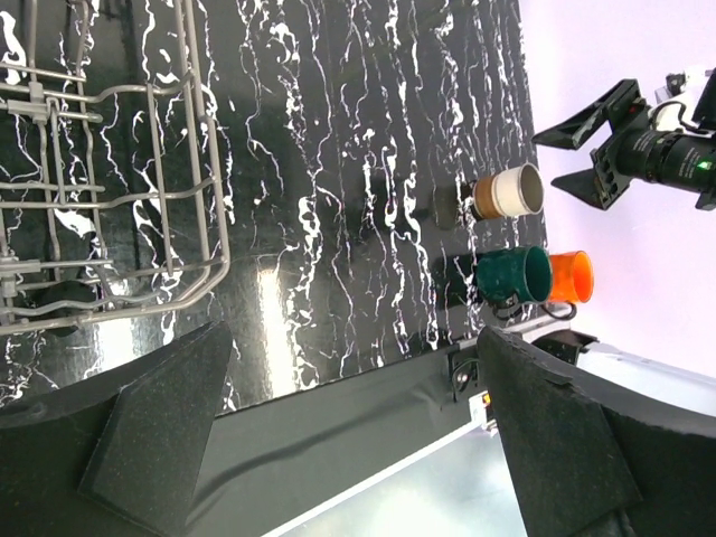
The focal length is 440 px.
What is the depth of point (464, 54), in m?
0.71
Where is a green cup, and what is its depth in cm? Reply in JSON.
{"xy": [510, 273], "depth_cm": 63.7}
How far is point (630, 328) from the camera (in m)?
0.80
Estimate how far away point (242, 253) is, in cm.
42.0
